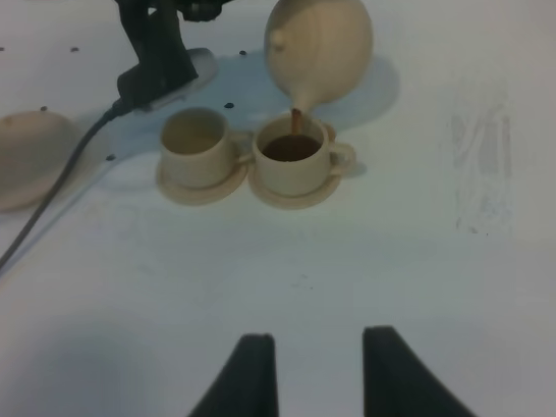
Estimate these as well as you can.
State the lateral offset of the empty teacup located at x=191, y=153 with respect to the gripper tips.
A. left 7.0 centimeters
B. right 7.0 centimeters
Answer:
A. left 7.0 centimeters
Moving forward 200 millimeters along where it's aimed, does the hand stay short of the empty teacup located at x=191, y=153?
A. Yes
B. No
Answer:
A. Yes
